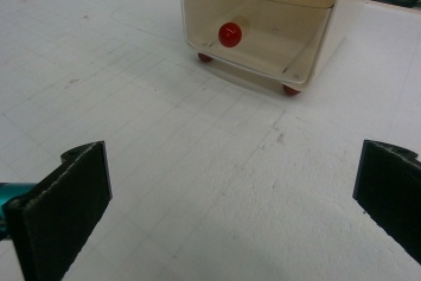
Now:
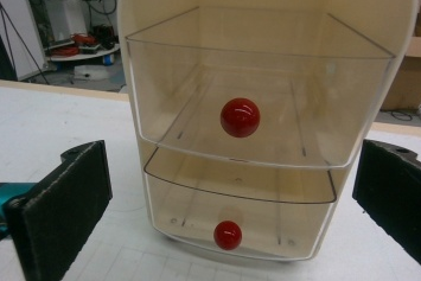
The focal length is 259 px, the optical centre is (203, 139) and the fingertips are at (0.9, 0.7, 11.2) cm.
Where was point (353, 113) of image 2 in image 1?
out of view
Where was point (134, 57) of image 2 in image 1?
out of view
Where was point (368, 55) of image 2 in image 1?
out of view
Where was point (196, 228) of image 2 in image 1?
[219, 50]
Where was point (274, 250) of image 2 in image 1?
[275, 74]
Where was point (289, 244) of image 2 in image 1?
[294, 77]
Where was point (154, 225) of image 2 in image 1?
[187, 40]
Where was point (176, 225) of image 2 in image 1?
[205, 46]
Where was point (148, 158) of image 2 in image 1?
out of view
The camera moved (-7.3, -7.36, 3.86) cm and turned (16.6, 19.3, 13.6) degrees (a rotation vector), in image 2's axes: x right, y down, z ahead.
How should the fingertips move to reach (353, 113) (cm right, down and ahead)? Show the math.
In image 1: out of view, so can't triangulate
Estimated depth: about 12.4 cm
Right of the camera = (x - centre x) * depth / focal length = (353 - 203) * 12.4 / 259 = 7.2 cm
Down from the camera = (y - centre y) * depth / focal length = (113 - 139) * 12.4 / 259 = -1.2 cm
From the fingertips = (right, down, depth) - fingertips = (7.2, -1.2, 12.4) - (0.9, 0.7, 11.2) = (6.3, -1.9, 1.2) cm
Is that point where the fingertips would close? no
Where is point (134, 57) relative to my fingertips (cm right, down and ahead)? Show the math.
In image 1: out of view, so can't triangulate
Estimated depth: about 13.4 cm
Right of the camera = (x - centre x) * depth / focal length = (134 - 203) * 13.4 / 259 = -3.6 cm
Down from the camera = (y - centre y) * depth / focal length = (57 - 139) * 13.4 / 259 = -4.2 cm
From the fingertips = (right, down, depth) - fingertips = (-3.6, -4.2, 13.4) - (0.9, 0.7, 11.2) = (-4.5, -4.9, 2.2) cm
Is that point where the fingertips would close? no
